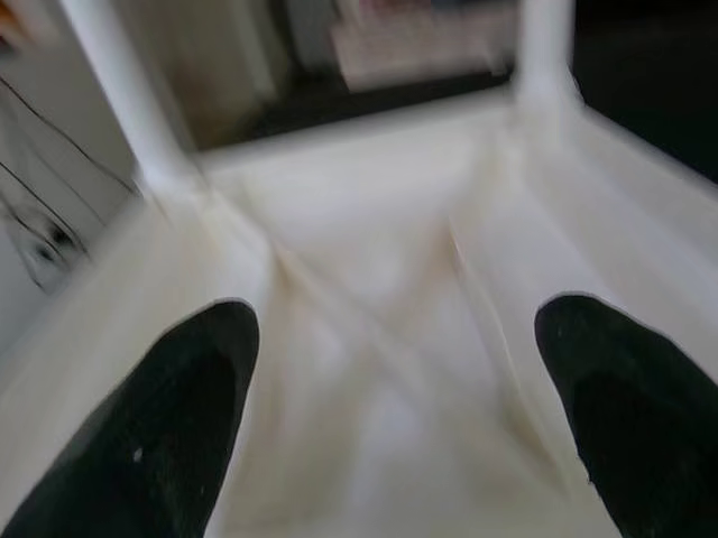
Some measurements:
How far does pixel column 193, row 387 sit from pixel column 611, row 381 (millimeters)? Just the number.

67

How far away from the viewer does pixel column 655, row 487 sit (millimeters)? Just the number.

66

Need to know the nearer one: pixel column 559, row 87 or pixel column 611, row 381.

pixel column 611, row 381

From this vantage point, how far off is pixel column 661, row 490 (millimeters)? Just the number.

65

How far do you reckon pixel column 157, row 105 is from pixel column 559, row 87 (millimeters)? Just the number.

296

